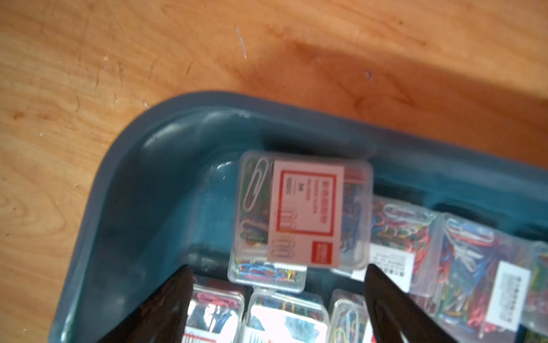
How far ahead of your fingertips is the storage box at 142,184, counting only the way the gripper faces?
About 0.6 in.
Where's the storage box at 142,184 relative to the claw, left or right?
Left.
